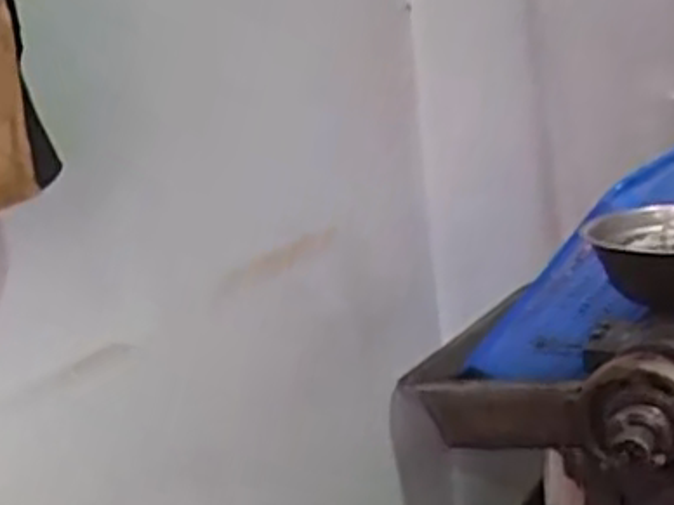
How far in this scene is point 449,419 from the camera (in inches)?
50.83

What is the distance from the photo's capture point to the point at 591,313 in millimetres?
1222

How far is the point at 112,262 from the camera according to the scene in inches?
50.91

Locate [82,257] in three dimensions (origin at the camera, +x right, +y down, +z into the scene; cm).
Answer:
(-31.4, 0.7, 128.4)

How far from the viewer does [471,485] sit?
4.696 feet

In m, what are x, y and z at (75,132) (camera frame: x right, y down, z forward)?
(-0.287, -0.131, 1.144)

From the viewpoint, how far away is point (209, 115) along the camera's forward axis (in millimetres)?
1811

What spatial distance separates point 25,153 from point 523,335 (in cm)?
74.7

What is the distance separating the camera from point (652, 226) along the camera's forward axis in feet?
3.199

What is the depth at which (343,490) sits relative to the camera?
1.300 meters

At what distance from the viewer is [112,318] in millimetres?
1374

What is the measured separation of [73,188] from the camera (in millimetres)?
1172

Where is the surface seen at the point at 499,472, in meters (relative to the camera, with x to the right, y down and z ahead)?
(0.223, 0.303, 1.442)
